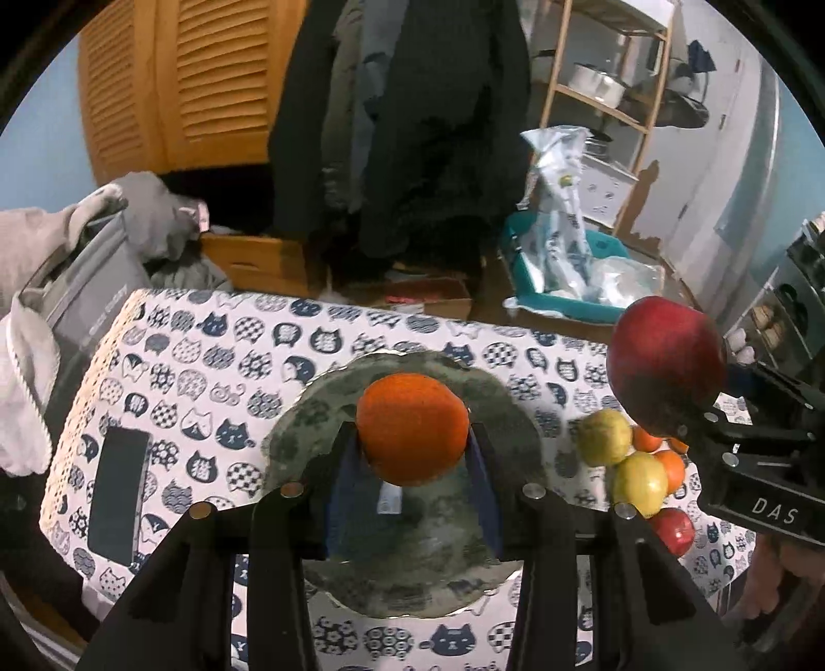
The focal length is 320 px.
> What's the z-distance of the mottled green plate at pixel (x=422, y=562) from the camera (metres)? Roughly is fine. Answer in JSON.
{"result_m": 0.24}
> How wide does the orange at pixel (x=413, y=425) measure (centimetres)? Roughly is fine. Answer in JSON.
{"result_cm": 4}
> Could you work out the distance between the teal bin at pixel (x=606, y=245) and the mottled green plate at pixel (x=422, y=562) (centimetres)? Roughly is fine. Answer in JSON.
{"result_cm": 81}
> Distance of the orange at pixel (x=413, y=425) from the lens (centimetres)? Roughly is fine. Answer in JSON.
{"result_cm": 10}
